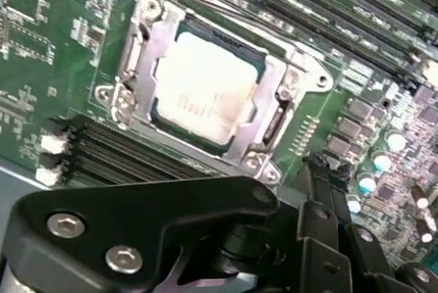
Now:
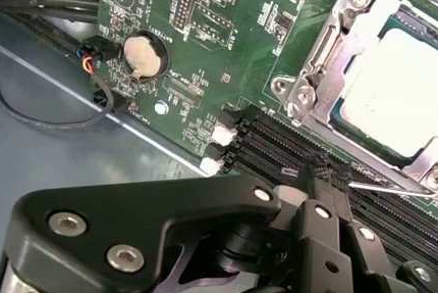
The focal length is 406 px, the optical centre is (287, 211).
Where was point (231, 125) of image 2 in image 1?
[58, 132]
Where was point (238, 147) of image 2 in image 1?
[72, 155]
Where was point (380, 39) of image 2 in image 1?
[176, 42]
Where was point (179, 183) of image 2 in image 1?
on the gripper
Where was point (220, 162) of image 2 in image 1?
[56, 172]
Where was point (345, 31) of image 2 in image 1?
[146, 38]
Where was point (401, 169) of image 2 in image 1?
[222, 158]
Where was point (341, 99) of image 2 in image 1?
[156, 99]
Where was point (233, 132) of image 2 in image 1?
[63, 139]
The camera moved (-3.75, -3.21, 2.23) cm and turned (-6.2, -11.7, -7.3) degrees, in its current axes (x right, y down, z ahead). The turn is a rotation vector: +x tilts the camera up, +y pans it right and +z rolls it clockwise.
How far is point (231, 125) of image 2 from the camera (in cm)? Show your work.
In image 1: (58, 132)
Lens distortion: small
Corrected for the turn = (58, 132) rotated by (6.2, 11.7, 7.3) degrees = (166, 72)
Parallax in x = 166 - 231 = -65 px
Pixels from centre = 166 - 287 = -121 px
Depth = (focal length * move right - pixels from centre * move ahead) / parallax = (406 * (-3.75) - (-121) * 2.23) / (-65) = (-1522.5 - (-269.83)) / (-65) = -1252.67 / (-65) = 19.3 cm
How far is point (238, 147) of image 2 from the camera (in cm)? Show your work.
In image 1: (72, 155)
Lens distortion: small
Corrected for the turn = (72, 155) rotated by (6.2, 11.7, 7.3) degrees = (176, 95)
Parallax in x = 176 - 238 = -62 px
Pixels from centre = 176 - 287 = -111 px
Depth = (focal length * move right - pixels from centre * move ahead) / parallax = (406 * (-3.75) - (-111) * 2.23) / (-62) = (-1522.5 - (-247.53)) / (-62) = -1274.97 / (-62) = 20.6 cm
